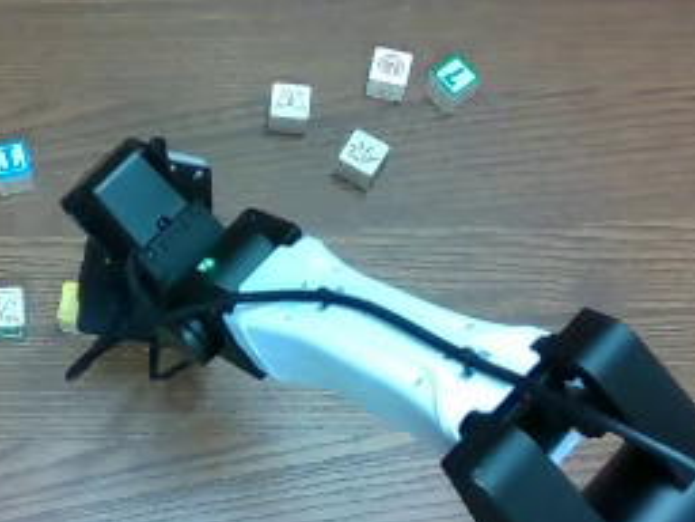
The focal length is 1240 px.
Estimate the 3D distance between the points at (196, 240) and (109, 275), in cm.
12.6
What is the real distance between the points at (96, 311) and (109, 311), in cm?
0.9
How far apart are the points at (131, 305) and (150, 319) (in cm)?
2.8
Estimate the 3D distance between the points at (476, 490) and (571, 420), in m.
0.070
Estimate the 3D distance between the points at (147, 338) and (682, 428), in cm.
40.1
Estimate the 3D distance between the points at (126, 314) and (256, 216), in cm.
17.4
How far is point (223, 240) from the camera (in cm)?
67.0
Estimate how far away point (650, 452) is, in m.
0.510
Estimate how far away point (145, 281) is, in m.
0.769
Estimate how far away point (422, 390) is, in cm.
52.2
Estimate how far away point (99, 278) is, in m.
0.814
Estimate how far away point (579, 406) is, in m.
0.521
